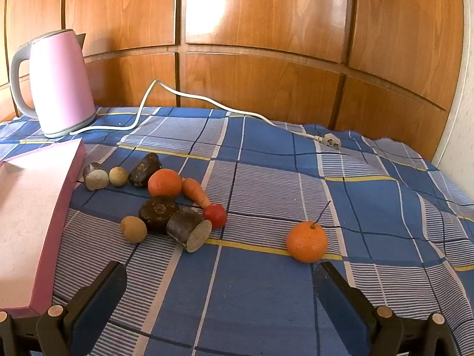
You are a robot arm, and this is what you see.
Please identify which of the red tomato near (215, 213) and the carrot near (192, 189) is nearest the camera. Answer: the red tomato
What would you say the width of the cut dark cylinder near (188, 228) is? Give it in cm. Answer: 3.8cm
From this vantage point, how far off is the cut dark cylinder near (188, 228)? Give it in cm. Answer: 19.3cm
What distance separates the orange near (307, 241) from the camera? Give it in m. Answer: 0.191m
